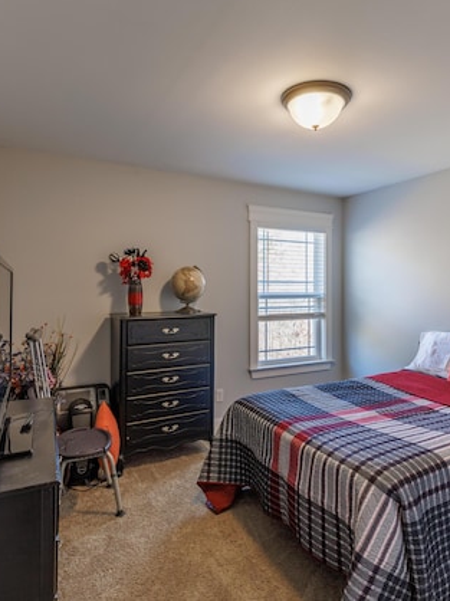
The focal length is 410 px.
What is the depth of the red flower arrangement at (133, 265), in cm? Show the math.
Endpoints: (110, 262), (147, 251)
Physical span ≈ 31.4 cm
Apparent span = √((147 − 110)² + (262 − 251)²) = 39 px
Depth = focal length × physical span / apparent span = 410 × 31.4 / 39 = 330.1 cm
